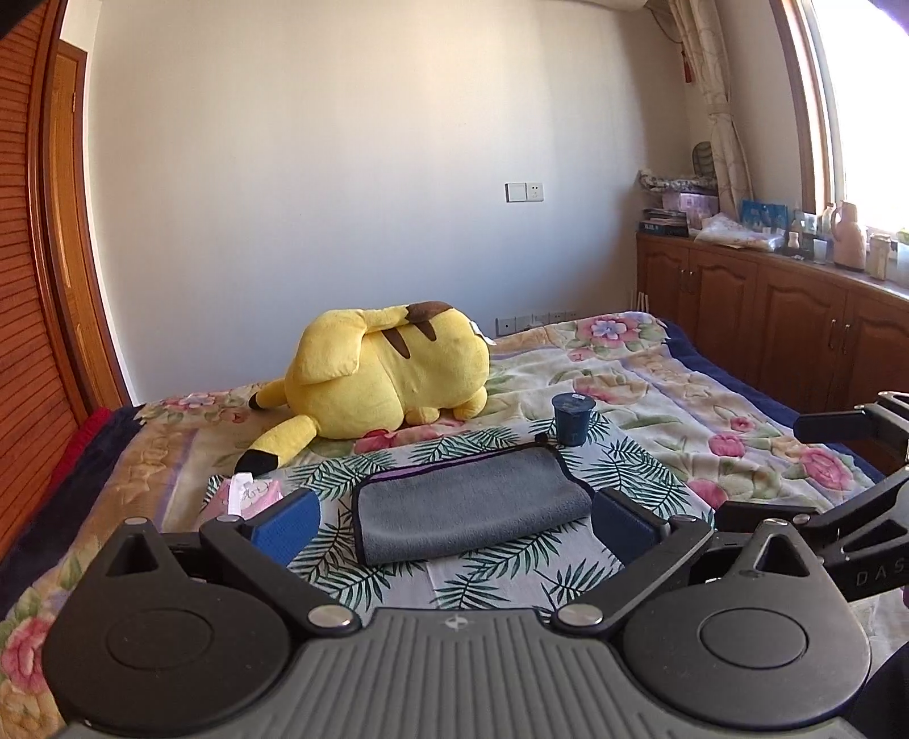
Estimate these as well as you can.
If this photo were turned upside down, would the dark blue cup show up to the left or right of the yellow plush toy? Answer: Left.
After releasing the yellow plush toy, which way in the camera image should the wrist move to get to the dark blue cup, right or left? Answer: Right.
